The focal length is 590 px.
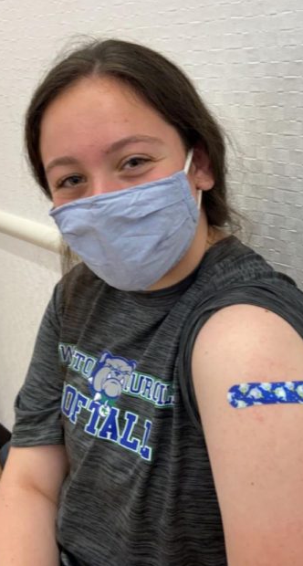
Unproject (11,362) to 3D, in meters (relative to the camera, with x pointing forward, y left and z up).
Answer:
(2.00, 0.47, -0.27)

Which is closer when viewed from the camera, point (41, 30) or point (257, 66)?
point (257, 66)

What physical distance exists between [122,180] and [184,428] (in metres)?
0.33

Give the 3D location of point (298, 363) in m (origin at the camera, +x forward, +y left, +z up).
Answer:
(0.62, -0.15, -0.08)

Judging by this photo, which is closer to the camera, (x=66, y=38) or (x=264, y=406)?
(x=264, y=406)

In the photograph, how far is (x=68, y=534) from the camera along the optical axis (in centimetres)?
96

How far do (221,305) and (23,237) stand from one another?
3.16 feet

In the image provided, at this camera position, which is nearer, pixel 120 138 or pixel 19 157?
pixel 120 138

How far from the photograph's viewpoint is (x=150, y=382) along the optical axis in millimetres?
801

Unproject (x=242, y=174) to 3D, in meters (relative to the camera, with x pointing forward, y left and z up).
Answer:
(0.97, -0.15, 0.18)

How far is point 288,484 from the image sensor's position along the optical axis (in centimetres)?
58

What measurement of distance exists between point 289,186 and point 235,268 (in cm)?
22

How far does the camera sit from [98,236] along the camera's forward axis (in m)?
0.80

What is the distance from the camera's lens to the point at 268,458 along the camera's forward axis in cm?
59

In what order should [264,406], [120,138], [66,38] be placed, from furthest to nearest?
1. [66,38]
2. [120,138]
3. [264,406]

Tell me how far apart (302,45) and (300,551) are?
0.63m

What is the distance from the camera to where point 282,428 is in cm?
59

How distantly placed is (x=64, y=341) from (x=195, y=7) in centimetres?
58

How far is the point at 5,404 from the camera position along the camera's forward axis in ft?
7.12

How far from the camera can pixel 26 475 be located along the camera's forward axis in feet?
3.42

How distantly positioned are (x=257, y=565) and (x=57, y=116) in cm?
59

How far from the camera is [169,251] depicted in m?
0.78

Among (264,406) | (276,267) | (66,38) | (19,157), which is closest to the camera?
(264,406)
